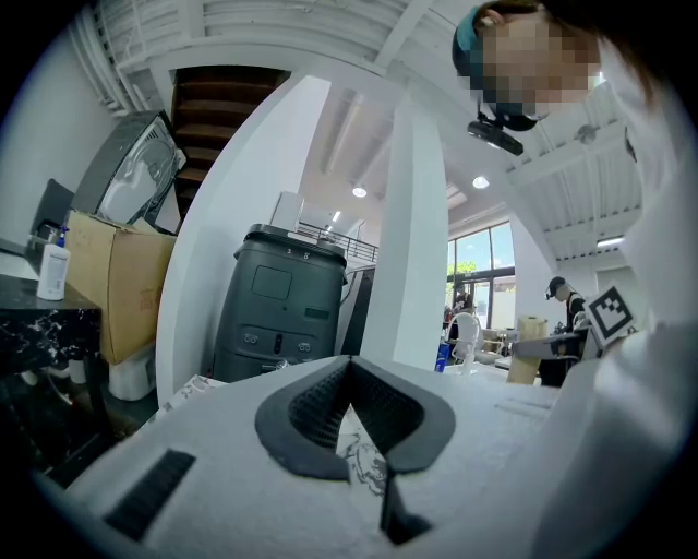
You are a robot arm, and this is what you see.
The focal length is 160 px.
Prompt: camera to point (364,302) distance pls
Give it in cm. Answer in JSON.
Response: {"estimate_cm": 100.6}

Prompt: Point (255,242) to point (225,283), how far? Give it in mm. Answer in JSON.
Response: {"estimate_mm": 418}

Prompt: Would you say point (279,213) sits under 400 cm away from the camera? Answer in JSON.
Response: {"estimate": true}

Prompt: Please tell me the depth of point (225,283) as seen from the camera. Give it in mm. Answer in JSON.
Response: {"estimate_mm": 849}

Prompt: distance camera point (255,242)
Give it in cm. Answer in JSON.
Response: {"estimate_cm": 66.8}

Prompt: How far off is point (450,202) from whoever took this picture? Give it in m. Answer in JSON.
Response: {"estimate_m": 5.287}

